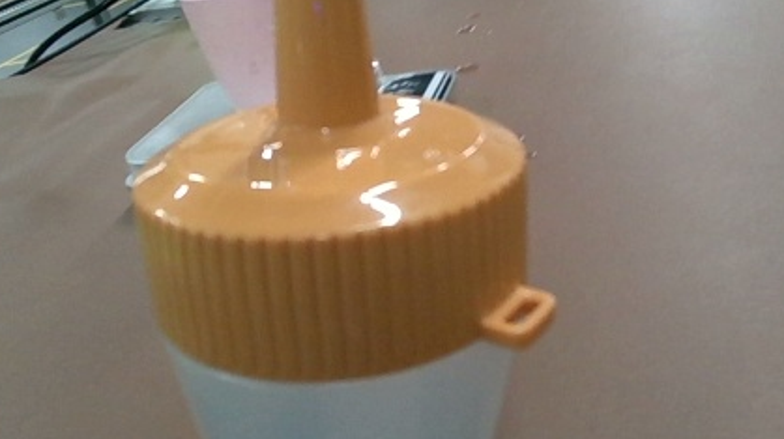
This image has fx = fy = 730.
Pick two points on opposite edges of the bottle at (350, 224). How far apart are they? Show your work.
Physical size: about 4.6 cm
Edge pixels: (146, 263), (525, 191)
Apparent size = sqrt((525 - 146)^2 + (263 - 191)^2) = 386 px
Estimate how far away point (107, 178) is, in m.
0.533
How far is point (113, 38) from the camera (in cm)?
96.3
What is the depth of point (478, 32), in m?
0.655
